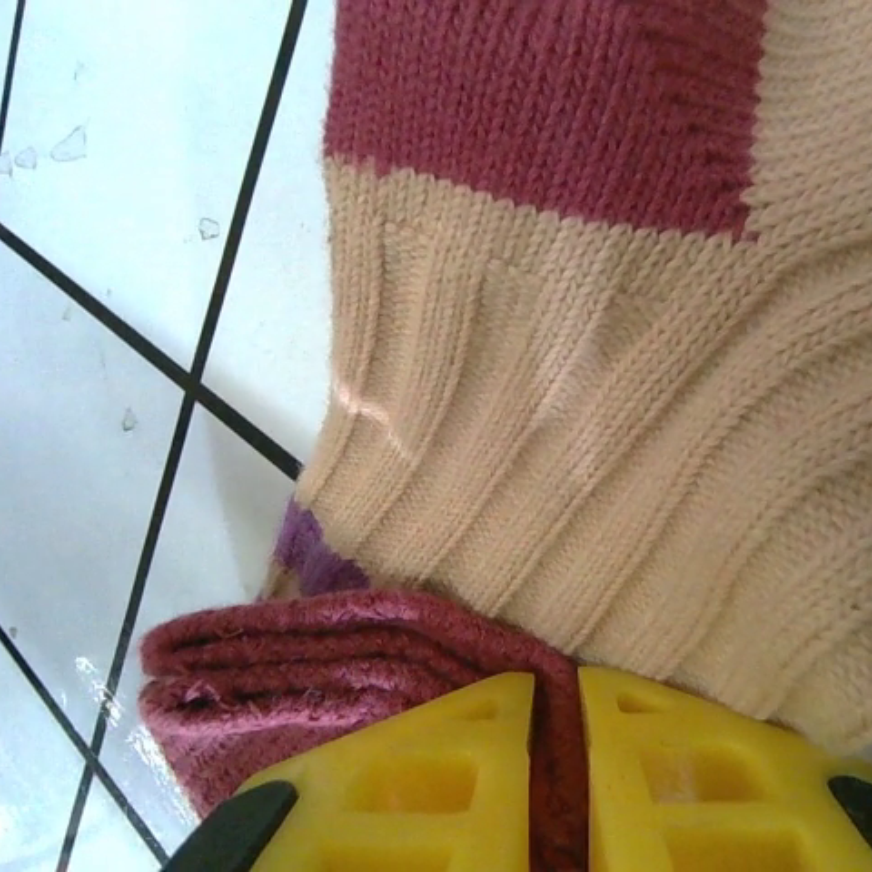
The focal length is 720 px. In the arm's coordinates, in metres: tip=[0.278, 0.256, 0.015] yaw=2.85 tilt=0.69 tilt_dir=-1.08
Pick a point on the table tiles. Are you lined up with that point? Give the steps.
Table tiles: at (142, 148)
Going straight down, the gripper lands at: (587, 689)
Gap right in the picture ≈ -0.100 m
Gap up in the picture ≈ 0.098 m
Picture right, in the arm's axes = (cos(yaw), sin(yaw)) = (cos(2.85), sin(2.85)) = (-0.958, 0.287)
Picture up, in the arm's axes = (-sin(yaw), cos(yaw)) = (-0.287, -0.958)
Move = gap right × picture right + gap up × picture up = -0.100 × (-0.958, 0.287) + 0.098 × (-0.287, -0.958) = (0.068, -0.123) m
Target = tip + move = (0.278, 0.256) + (0.068, -0.123) = (0.346, 0.133) m
Length of the move = √(0.068² + (-0.123)²) = 0.141 m
Lined up (within 0.02 m)? 0.141 ≥ 0.02, so no
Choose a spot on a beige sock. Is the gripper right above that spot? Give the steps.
Beige sock: at (834, 364)
Going straight down, the gripper lands at: (587, 689)
Gap right in the picture ≈ 0.037 m
Gap up in the picture ≈ 0.041 m
Picture right, in the arm's axes = (cos(yaw), sin(yaw)) = (cos(2.85), sin(2.85)) = (-0.958, 0.287)
Picture up, in the arm's axes = (-sin(yaw), cos(yaw)) = (-0.287, -0.958)
Move = gap right × picture right + gap up × picture up = 0.037 × (-0.958, 0.287) + 0.041 × (-0.287, -0.958) = (-0.047, -0.029) m
Target = tip + move = (0.278, 0.256) + (-0.047, -0.029) = (0.231, 0.227) m
Length of the move = √((-0.047)² + (-0.029)²) = 0.055 m
Lined up (within 0.02 m)? 0.055 ≥ 0.02, so no
